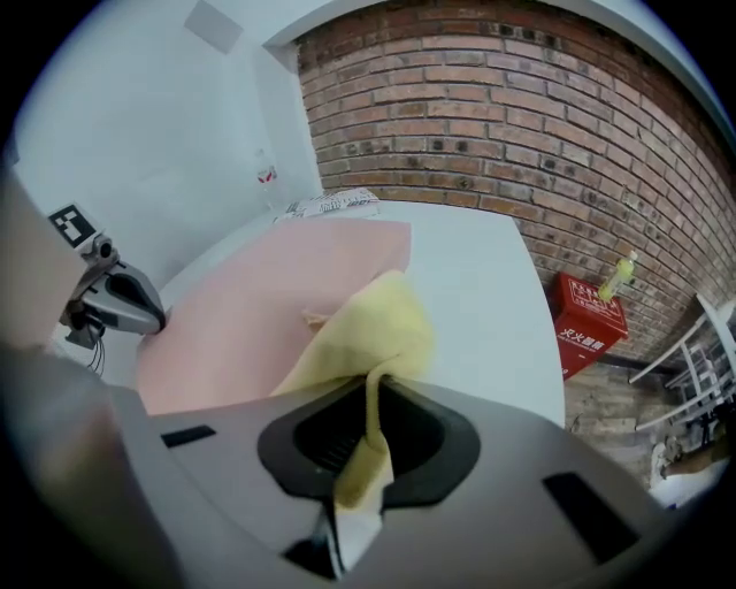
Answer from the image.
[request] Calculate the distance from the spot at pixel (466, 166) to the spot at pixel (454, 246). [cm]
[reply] 43 centimetres
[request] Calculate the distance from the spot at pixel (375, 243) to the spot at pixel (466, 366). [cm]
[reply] 15 centimetres
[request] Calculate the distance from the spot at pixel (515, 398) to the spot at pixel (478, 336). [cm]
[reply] 7 centimetres
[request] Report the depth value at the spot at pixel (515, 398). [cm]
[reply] 11 centimetres
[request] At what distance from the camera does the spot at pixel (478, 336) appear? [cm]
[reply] 16 centimetres
